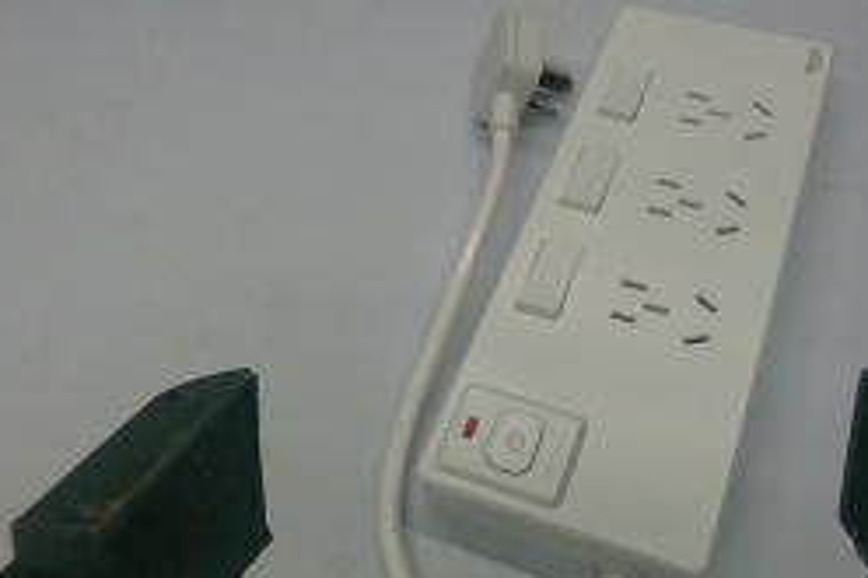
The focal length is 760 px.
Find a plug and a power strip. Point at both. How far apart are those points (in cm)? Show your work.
Plug: pixel (516, 78), depth: about 28.7 cm
Power strip: pixel (579, 453), depth: about 21.9 cm
Difference across the image: about 13.4 cm
Depth difference = 28.7 - 21.9 = 6.8 cm
Total distance = sqrt(difference across the image^2 + depth difference^2) = sqrt(13.4^2 + 6.8^2) = 15.0 cm
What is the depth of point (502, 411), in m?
0.225
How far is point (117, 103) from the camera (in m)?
0.335
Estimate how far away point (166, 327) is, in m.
0.278
